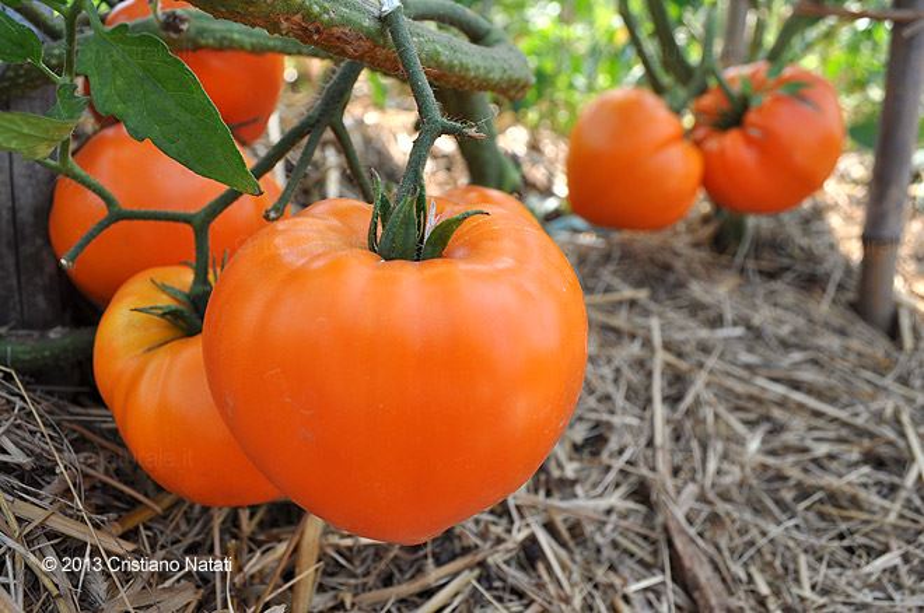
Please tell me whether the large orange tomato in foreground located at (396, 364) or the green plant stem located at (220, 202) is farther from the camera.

the green plant stem

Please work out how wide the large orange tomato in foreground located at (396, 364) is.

94 millimeters

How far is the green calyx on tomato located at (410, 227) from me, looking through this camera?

345 millimeters

